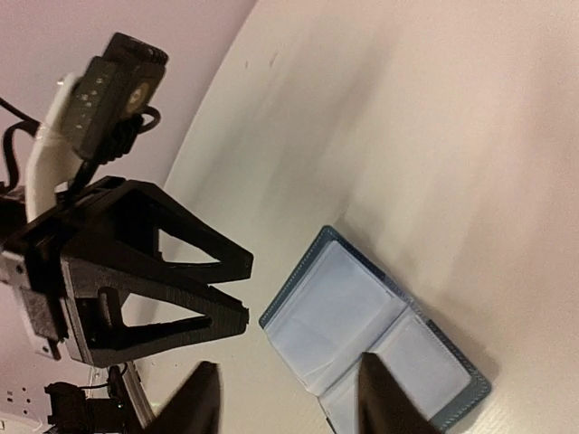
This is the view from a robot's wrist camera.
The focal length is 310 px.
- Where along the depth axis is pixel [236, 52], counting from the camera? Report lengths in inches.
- 16.9 inches
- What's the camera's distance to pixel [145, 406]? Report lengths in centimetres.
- 38.6 centimetres
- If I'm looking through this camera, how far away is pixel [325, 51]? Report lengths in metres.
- 0.286 metres
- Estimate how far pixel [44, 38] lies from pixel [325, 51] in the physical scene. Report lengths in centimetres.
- 40.0 centimetres
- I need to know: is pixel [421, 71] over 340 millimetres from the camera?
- nope
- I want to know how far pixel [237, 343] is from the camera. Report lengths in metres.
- 0.278 metres
